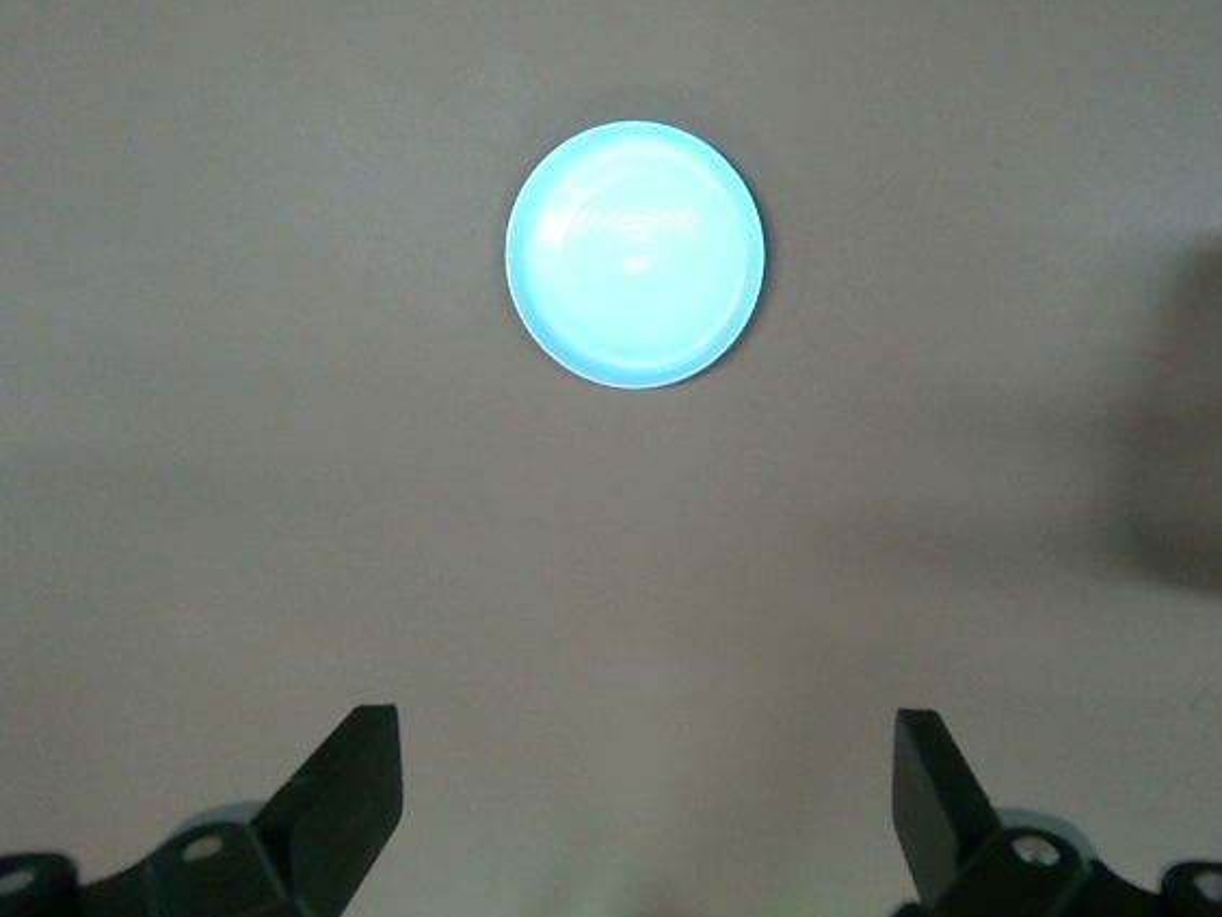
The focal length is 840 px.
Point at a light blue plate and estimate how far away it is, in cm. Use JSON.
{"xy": [636, 236], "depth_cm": 60.0}
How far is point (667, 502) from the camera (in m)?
0.639
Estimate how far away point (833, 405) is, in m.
0.613
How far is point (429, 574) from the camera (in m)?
0.670
